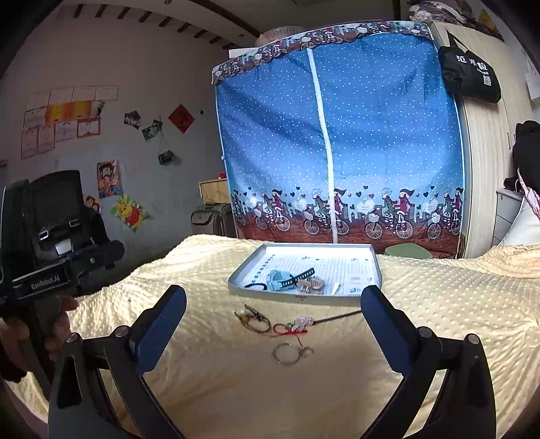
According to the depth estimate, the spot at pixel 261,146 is 4 ft from the camera.
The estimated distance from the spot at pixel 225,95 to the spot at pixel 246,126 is 1 ft.
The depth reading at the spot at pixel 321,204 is 4 ft.
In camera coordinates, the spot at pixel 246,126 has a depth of 4 ft.
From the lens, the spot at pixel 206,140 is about 9 ft away.
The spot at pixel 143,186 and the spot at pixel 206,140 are 4 ft apart.
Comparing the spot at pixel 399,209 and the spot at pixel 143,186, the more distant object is the spot at pixel 143,186.
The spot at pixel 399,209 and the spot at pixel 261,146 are 3 ft apart.
